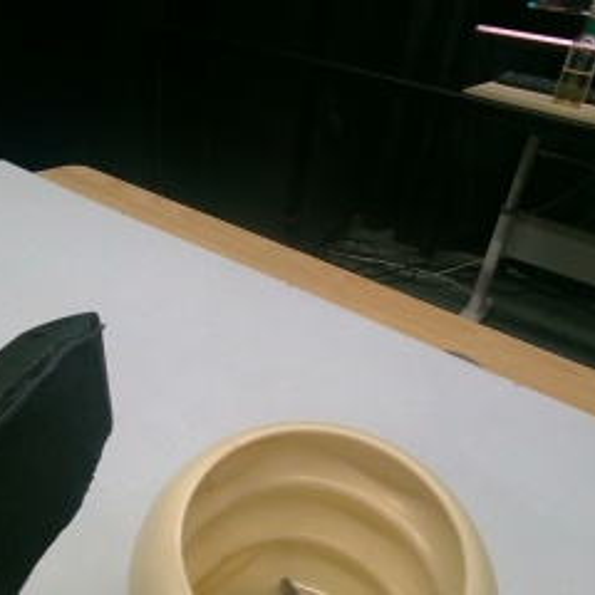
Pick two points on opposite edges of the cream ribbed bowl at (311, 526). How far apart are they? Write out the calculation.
Real span ≈ 9.2 cm
Edges: (152, 509), (464, 509)
Apparent span = 464 - 152 = 312 px
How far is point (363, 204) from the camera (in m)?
2.262
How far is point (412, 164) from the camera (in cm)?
209.4
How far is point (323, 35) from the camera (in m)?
1.637
